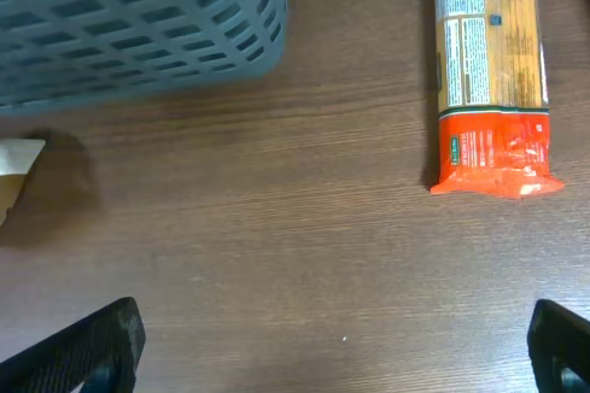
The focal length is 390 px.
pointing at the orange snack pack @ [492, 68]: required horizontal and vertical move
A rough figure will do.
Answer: right 12 cm, then up 2 cm
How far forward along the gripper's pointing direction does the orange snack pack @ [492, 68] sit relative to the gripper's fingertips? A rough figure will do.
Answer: 25 cm
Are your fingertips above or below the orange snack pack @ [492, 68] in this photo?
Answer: below
